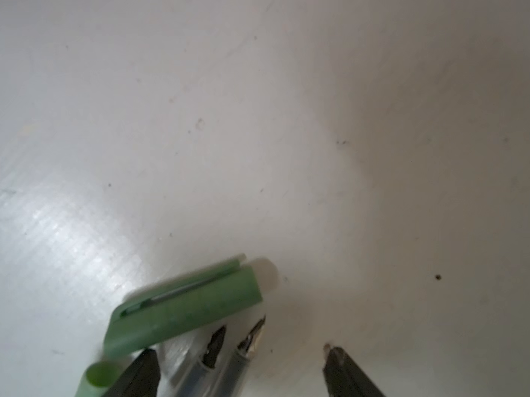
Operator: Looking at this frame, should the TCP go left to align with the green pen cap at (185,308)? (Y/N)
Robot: Y
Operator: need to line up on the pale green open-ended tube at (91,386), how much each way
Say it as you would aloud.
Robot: five centimetres left / zero centimetres down
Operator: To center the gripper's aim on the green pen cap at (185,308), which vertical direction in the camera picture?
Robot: up
